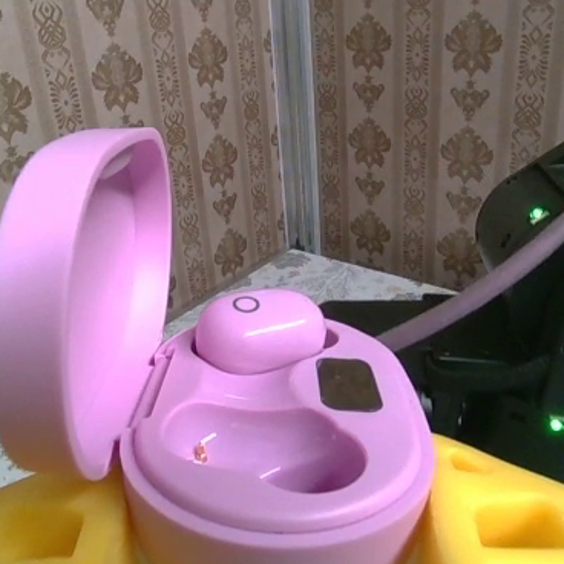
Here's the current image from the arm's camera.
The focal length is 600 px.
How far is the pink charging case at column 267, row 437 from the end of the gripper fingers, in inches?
I estimate 0.7 in.
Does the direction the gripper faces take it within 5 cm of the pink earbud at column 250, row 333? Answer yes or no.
yes
